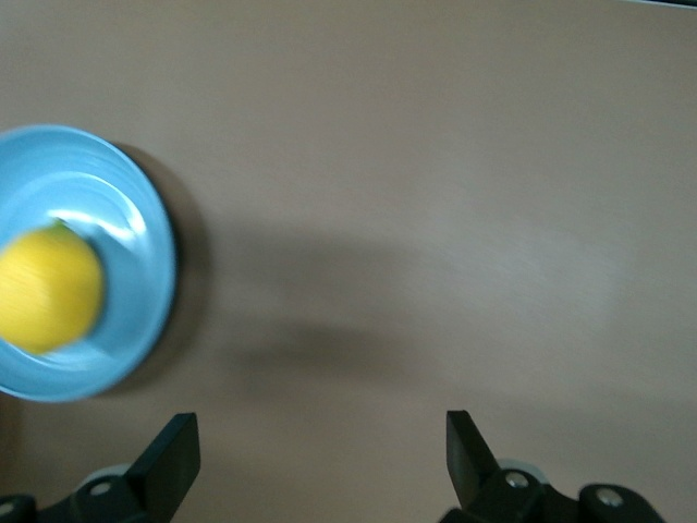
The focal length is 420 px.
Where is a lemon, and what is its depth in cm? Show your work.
Location: (44, 289)
Edge pixels: (52, 222), (52, 351)
Size in pixels = 351 − 222 = 129 px
Physical size ≈ 8.8 cm
Depth = focal length × physical size / size in pixels = 420 × 8.8 / 129 = 28.7 cm
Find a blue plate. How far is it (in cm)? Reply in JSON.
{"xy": [125, 245], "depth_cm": 31.6}
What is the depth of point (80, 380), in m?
0.312
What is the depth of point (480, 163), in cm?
28.9
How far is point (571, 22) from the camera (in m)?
0.281
